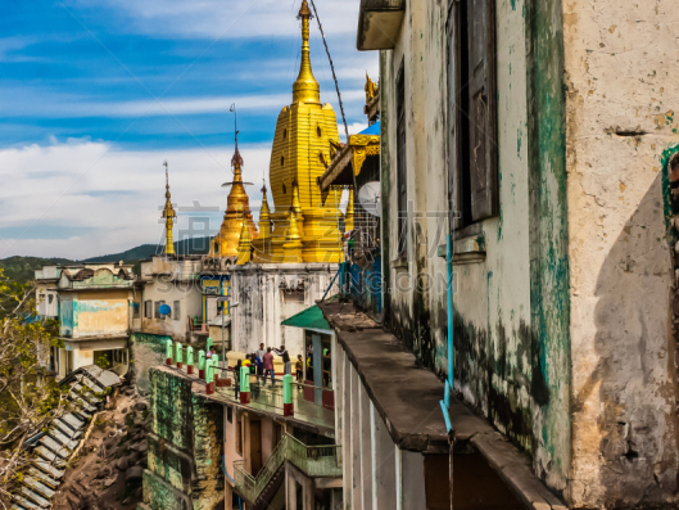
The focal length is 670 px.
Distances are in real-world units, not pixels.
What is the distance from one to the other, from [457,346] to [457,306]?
277 mm

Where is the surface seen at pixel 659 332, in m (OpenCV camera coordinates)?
(1.21, 0.29, 2.60)

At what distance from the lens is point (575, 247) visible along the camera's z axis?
8.42 ft

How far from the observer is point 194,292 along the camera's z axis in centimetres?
3456

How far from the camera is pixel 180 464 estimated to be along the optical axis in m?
22.8

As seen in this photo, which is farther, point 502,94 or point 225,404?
point 225,404

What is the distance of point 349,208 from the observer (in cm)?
1856

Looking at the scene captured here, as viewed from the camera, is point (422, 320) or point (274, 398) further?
point (274, 398)

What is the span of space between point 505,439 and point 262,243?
2410 centimetres

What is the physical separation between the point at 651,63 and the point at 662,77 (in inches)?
2.8

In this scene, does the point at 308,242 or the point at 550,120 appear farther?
the point at 308,242

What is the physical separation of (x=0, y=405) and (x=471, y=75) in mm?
20932

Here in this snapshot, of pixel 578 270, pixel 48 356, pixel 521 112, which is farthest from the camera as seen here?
pixel 48 356

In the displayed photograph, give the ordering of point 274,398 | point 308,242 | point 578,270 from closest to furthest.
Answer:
point 578,270, point 274,398, point 308,242

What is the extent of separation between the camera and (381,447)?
677 centimetres

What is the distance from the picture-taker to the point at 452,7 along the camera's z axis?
15.4 ft

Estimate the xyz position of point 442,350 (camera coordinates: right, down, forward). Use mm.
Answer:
(803, 747, 5314)

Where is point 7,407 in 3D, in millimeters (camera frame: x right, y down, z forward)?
(-12767, 5864, 25099)

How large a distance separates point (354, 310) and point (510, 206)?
8355mm

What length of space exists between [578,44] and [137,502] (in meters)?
27.5

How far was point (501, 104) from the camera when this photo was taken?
138 inches

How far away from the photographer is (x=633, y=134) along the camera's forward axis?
263 cm

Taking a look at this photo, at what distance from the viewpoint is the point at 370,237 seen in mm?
11710
